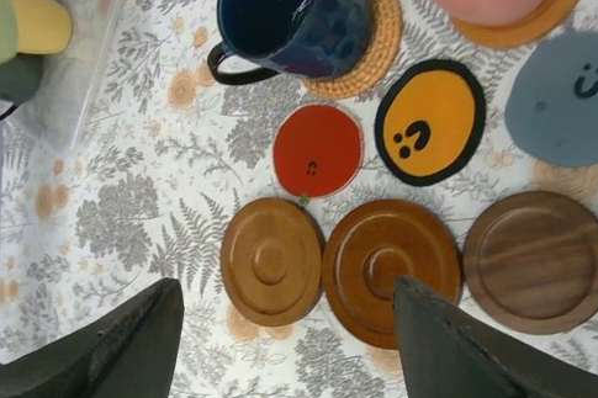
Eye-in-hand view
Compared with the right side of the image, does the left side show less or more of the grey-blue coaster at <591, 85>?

Less

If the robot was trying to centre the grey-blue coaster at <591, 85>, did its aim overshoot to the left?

Yes

